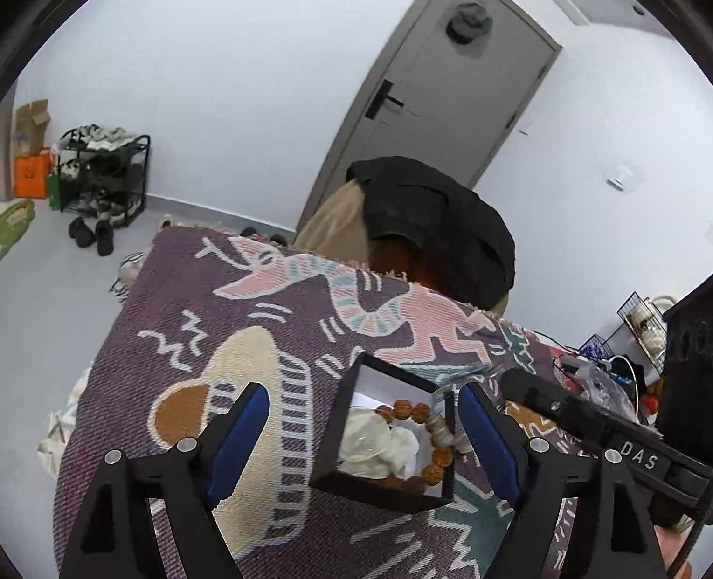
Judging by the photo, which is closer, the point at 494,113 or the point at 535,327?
the point at 535,327

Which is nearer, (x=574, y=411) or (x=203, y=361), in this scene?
(x=574, y=411)

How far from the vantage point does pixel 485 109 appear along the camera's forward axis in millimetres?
1301

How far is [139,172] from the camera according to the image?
1184 millimetres

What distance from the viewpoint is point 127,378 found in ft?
0.579

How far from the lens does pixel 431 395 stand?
263mm

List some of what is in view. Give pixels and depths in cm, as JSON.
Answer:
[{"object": "black square jewellery box", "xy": [334, 431], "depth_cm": 19.3}]

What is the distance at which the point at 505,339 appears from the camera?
49.3 centimetres

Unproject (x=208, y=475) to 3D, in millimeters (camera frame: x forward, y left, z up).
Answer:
(61, 43, -52)

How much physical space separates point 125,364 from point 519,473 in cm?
27.8

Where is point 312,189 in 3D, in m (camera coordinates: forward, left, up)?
(1.561, 0.253, 0.573)

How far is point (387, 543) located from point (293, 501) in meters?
0.091

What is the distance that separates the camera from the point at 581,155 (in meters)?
0.910

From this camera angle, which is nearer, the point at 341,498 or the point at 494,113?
the point at 341,498

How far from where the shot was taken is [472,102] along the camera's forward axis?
50.19 inches

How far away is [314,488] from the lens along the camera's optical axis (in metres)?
0.191

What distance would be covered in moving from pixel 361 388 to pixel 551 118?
5.516 feet

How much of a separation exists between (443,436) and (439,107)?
5.285ft
